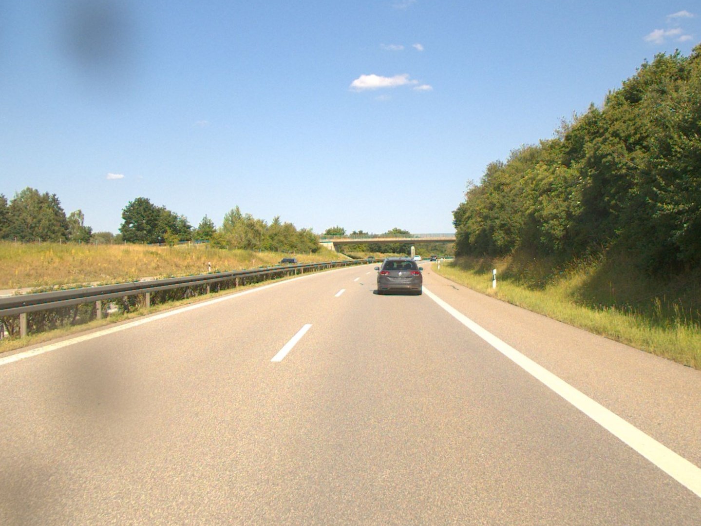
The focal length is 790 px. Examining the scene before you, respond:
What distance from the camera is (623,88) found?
40986 mm

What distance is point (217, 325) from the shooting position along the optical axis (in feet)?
54.7

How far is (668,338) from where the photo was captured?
13660 millimetres

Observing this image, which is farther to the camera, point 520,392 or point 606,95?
point 606,95

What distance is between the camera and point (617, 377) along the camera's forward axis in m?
10.1

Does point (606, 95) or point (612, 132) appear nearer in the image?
point (612, 132)

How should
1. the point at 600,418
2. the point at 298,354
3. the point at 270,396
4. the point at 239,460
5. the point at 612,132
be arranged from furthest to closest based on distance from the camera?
the point at 612,132, the point at 298,354, the point at 270,396, the point at 600,418, the point at 239,460

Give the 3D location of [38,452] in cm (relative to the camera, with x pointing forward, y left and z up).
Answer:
(596, 232, -134)

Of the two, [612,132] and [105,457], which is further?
[612,132]

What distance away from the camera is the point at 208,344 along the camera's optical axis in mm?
13323

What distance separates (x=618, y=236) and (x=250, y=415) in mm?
25472

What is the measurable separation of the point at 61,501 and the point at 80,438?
5.49 feet

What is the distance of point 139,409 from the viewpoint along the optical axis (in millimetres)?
7751

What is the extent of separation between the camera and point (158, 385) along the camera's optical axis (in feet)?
29.8

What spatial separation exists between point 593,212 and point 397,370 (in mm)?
27776

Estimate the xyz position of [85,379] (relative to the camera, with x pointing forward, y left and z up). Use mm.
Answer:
(9521, 3155, -1319)

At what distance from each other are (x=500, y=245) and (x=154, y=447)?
183 ft

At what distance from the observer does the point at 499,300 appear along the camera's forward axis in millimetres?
27500

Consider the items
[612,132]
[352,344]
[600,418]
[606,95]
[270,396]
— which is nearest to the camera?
[600,418]

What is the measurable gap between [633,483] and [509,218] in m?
55.2

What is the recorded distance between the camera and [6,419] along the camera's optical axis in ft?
23.7

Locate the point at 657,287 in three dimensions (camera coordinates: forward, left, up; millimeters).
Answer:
(24683, -9784, -758)

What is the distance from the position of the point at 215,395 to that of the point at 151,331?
714 cm
